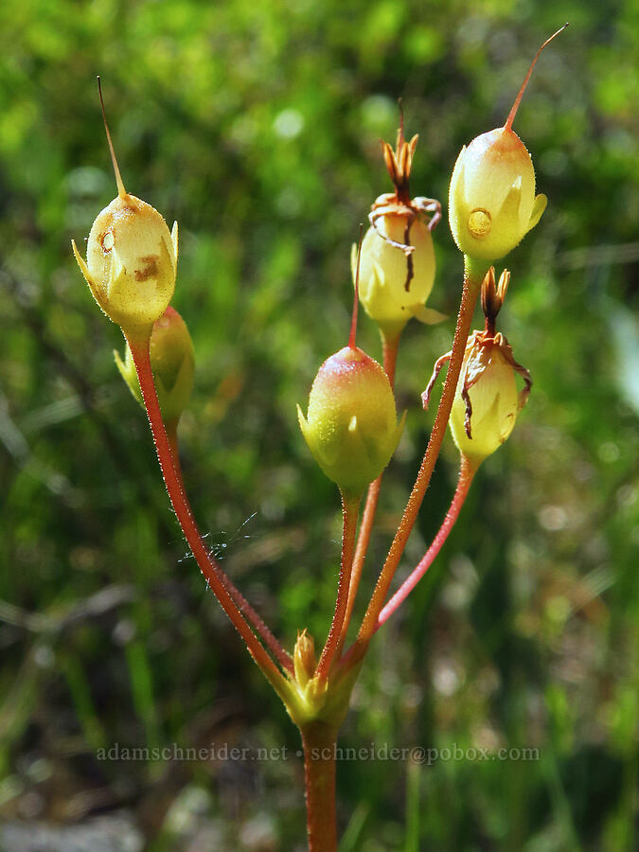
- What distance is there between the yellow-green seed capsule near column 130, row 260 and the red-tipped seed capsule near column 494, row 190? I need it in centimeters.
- 1.9 cm
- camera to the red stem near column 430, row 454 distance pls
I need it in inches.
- 3.0 in
